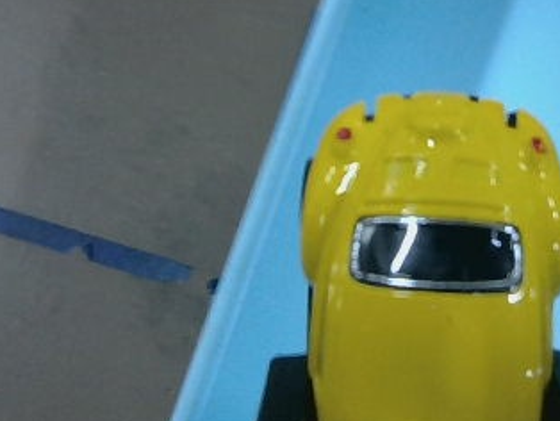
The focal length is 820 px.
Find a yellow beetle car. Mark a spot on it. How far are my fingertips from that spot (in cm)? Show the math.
Where the fingertips would meet: at (427, 407), depth: about 16.0 cm
Yellow beetle car: at (434, 206), depth: about 13.9 cm
Ahead = object depth - fingertip depth = 13.9 - 16.0 = -2.1 cm
Right of the fingertips: about 0.0 cm
Down from the fingertips: about -4.2 cm
Straight-line distance = sqrt(ahead^2 + right^2 + down^2) = sqrt((-2.1)^2 + 0.0^2 + (-4.2)^2) = 4.7 cm
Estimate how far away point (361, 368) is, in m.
0.14
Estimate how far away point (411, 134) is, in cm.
14.8
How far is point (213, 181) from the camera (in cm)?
31.8
